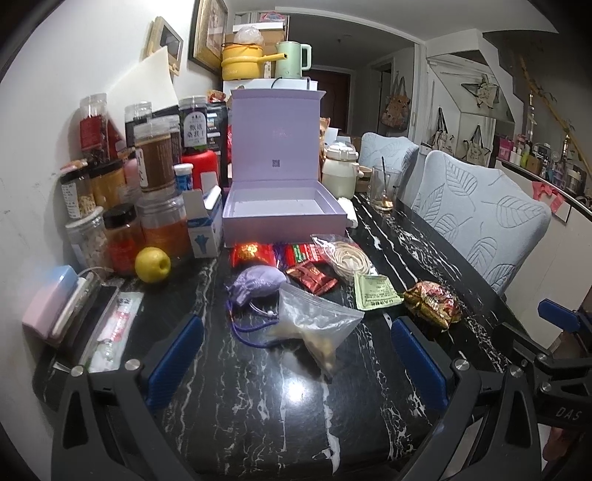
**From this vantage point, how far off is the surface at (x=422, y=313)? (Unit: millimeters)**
241 millimeters

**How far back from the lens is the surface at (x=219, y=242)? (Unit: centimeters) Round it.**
38 centimeters

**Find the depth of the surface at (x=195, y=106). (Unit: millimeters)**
330 millimeters

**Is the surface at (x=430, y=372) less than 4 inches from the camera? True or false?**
true

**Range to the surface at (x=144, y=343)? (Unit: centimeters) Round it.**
21 centimeters

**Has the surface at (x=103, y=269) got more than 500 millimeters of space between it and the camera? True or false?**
false

